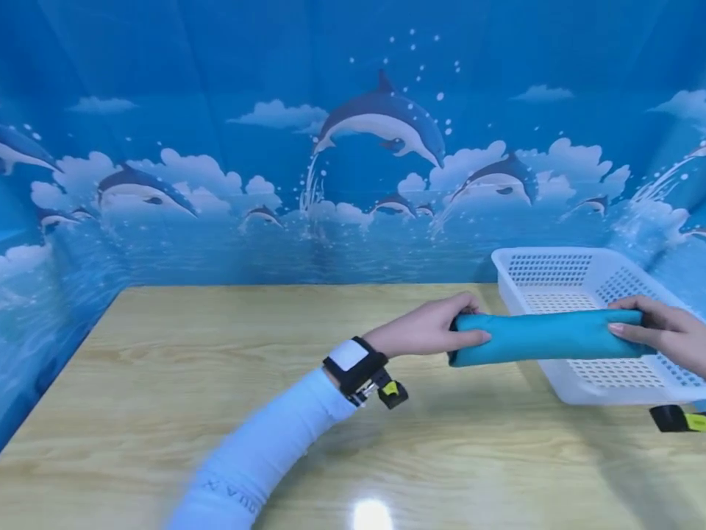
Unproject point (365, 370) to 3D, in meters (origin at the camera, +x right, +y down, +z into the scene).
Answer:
(0.013, 0.123, 0.368)

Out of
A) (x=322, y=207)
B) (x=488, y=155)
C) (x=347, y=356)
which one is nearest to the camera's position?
(x=347, y=356)

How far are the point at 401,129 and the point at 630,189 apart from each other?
440 millimetres

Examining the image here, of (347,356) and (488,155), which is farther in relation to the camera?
(488,155)

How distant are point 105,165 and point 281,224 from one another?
280 millimetres

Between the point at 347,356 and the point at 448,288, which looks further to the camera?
the point at 448,288

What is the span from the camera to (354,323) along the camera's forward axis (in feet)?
2.152

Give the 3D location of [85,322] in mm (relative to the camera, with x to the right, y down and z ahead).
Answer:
(-529, 126, 671)

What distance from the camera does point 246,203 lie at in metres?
0.576

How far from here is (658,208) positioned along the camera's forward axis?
0.623 m

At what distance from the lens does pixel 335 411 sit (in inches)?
14.04

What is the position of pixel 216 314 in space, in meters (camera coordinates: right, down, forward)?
(-0.267, 0.108, 0.673)

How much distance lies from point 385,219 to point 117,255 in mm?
520

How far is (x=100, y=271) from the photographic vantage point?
656mm

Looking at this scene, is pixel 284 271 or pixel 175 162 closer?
pixel 175 162

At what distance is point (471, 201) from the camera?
2.001ft

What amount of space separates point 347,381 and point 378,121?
0.377 m

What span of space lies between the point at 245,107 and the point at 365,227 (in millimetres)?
281

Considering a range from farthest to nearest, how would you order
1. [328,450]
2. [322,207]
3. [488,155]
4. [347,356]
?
[322,207] → [488,155] → [328,450] → [347,356]

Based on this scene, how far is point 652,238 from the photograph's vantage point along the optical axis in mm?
635

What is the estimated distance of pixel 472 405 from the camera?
536mm

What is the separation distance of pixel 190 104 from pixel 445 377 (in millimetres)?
586

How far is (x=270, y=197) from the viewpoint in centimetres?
57.3
